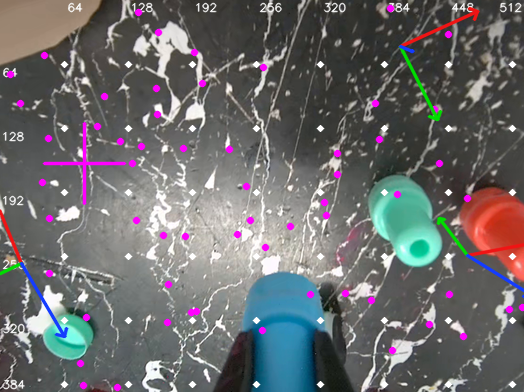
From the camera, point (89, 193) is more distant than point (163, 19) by 1.6 in.
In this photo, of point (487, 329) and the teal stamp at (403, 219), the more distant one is point (487, 329).
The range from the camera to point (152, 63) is 5.5 in.
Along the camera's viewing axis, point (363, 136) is 5.5 in out.
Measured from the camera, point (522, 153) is 5.2 in away.
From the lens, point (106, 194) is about 6.7 in away.
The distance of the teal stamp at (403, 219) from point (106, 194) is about 5.7 in.
